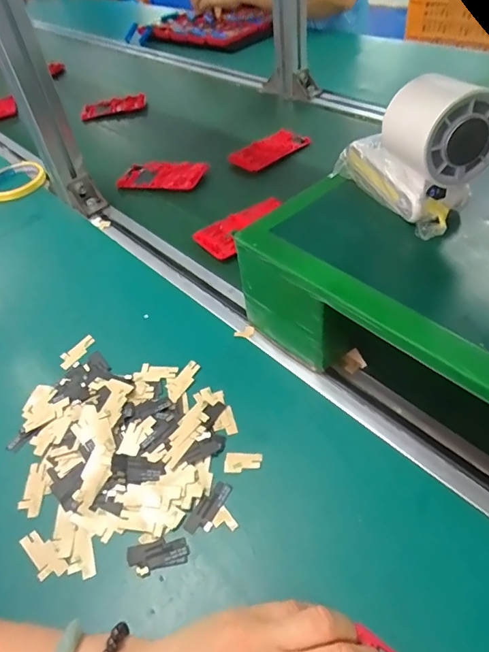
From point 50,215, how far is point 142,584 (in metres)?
0.519

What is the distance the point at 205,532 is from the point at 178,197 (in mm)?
425

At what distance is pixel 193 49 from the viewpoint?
1.079 meters

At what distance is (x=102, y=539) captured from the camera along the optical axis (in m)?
0.324

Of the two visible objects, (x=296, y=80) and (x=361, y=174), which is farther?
(x=296, y=80)

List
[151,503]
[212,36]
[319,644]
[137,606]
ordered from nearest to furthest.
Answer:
[319,644] → [137,606] → [151,503] → [212,36]

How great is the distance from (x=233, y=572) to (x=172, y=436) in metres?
0.104

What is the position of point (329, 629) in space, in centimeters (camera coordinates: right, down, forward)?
(4.2, 15.2, 24.0)

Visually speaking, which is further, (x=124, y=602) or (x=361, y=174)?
(x=361, y=174)

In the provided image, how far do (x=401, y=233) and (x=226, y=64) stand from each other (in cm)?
94.5

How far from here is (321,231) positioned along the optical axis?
361 millimetres

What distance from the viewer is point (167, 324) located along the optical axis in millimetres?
851

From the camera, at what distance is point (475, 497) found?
12.69 inches

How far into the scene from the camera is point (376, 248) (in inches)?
14.04

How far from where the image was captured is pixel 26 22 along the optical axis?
0.465 metres

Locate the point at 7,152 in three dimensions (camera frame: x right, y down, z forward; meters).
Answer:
(-0.400, -0.293, 0.752)

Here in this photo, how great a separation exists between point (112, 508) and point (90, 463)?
3.7cm

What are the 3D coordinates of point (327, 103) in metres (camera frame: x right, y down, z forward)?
(0.141, -0.380, 0.765)

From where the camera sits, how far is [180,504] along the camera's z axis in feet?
1.085

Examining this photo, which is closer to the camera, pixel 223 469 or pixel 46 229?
pixel 223 469

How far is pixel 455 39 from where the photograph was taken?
147.9 centimetres

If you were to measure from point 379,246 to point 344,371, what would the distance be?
0.110m

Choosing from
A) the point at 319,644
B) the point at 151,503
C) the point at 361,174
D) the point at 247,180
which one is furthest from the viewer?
the point at 247,180
